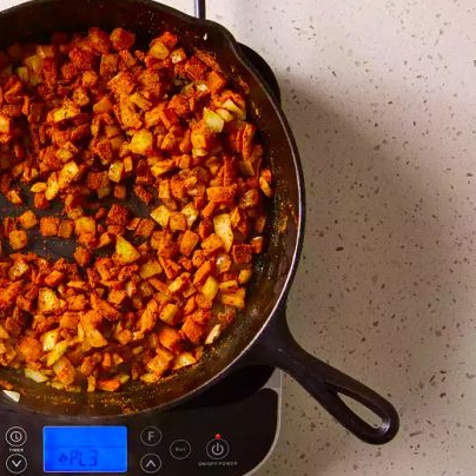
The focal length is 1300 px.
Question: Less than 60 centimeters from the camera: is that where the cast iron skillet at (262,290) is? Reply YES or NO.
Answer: NO

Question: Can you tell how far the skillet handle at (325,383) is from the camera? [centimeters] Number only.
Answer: 90.7

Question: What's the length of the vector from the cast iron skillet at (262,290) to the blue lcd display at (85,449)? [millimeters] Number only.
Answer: 181

